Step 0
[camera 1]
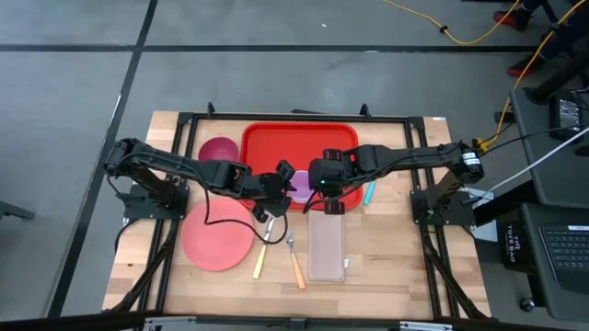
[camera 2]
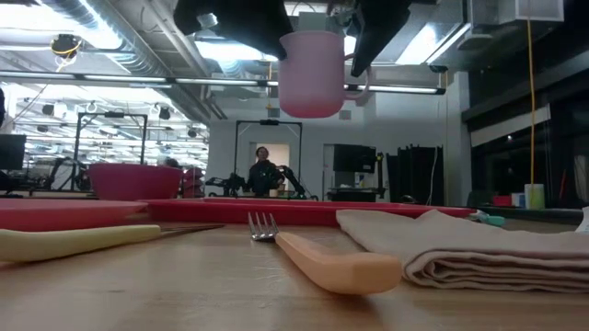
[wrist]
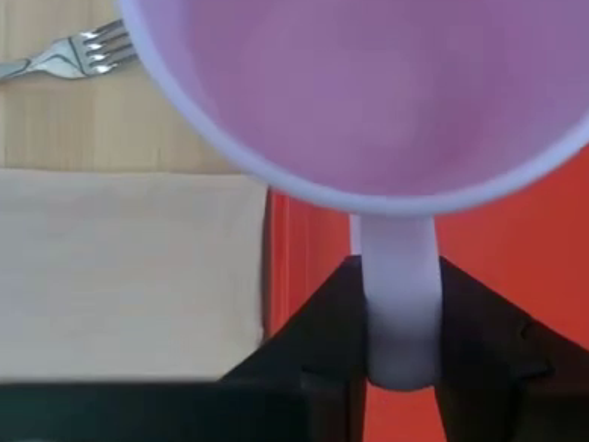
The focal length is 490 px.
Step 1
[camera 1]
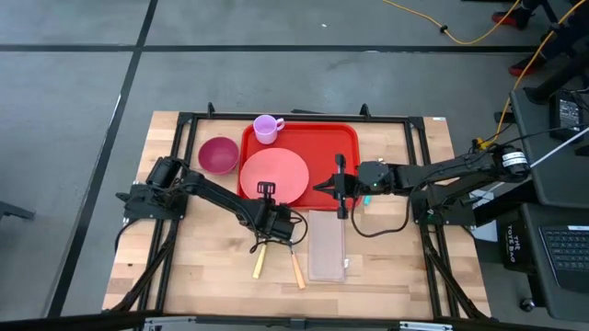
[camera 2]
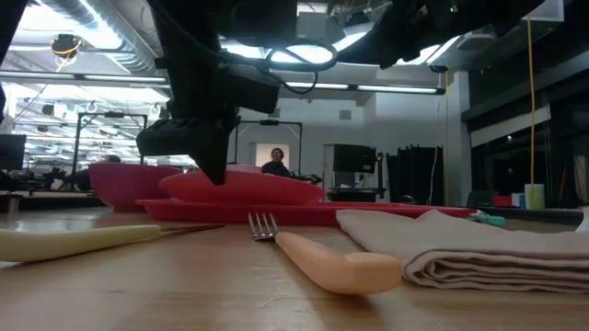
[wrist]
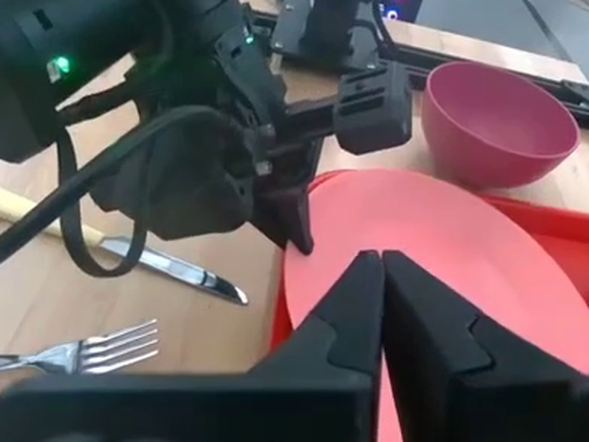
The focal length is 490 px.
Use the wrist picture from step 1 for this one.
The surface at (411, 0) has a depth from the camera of 2504 mm.
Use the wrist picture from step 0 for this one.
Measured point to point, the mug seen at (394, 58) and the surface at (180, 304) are 191 mm apart.
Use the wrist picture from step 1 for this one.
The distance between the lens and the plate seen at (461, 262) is 366 mm.
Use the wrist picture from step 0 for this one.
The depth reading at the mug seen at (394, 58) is 142 mm.
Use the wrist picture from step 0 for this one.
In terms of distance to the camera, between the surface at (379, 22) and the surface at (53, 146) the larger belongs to the surface at (53, 146).
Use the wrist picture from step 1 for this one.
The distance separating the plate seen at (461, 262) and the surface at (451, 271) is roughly 12 mm.
